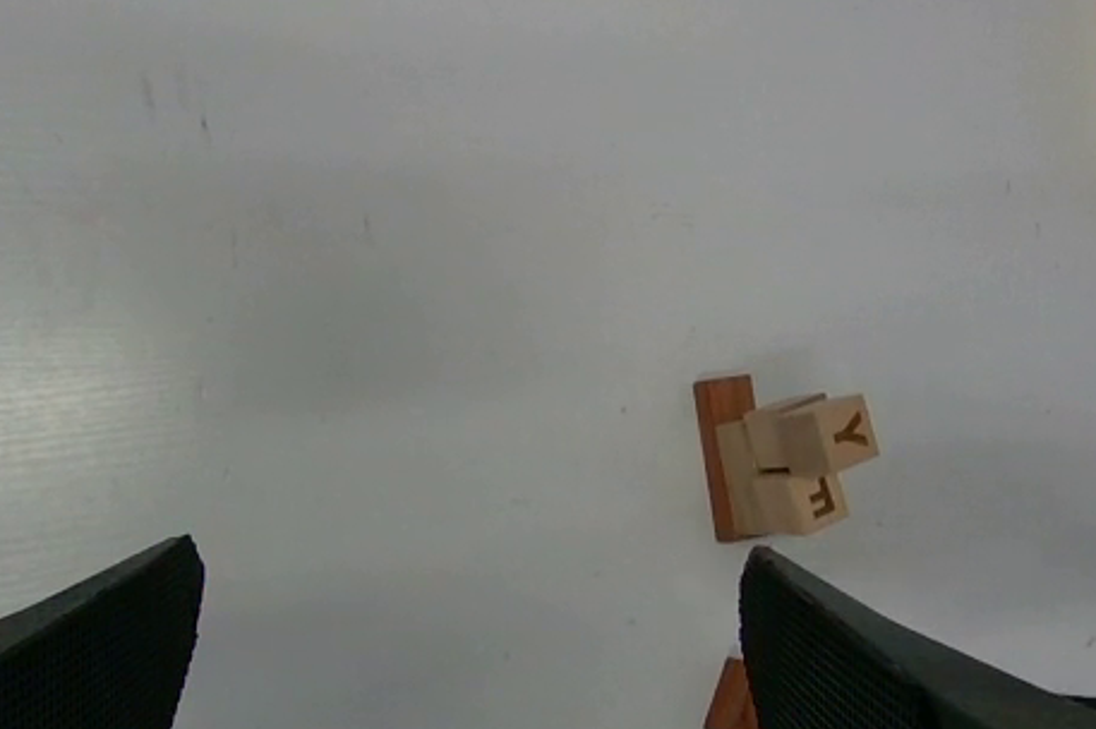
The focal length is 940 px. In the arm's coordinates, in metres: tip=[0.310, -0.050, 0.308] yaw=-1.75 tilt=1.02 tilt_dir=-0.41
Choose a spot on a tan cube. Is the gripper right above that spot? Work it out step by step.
Tan cube: pixel (826, 437)
Going straight down, the gripper lands at: (255, 542)
Error right in the picture ~ 0.238 m
Error up in the picture ~ 0.050 m
Picture right, in the arm's axes = (cos(yaw), sin(yaw)) = (cos(-1.75), sin(-1.75)) = (-0.178, -0.984)
Picture up, in the arm's axes = (-sin(yaw), cos(yaw)) = (0.984, -0.178)
Move = error right * picture right + error up * picture up = 0.238 * (-0.178, -0.984) + 0.050 * (0.984, -0.178) = (0.007, -0.243) m
Goal = tip + move = (0.310, -0.050) + (0.007, -0.243) = (0.317, -0.293) m
Length of the move = sqrt(0.007**2 + (-0.243)**2) = 0.243 m
Lined up (within 0.02 m)? 0.243 >= 0.02, so no
